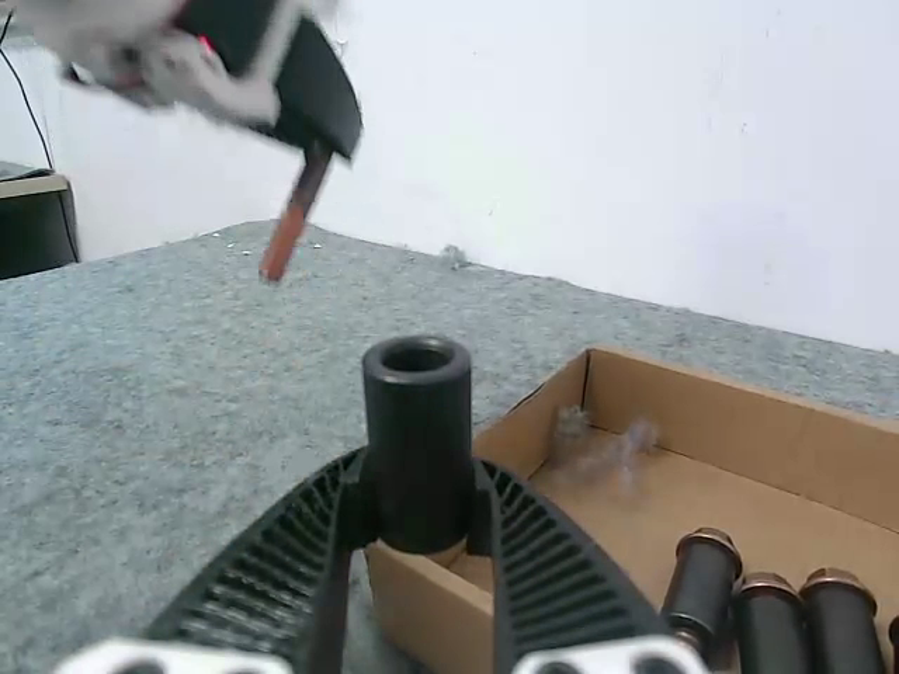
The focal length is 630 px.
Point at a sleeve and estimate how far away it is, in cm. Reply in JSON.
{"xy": [419, 414], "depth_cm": 10.2}
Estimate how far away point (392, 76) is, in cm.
56.7
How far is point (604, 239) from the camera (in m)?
0.50
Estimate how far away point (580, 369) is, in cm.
30.5
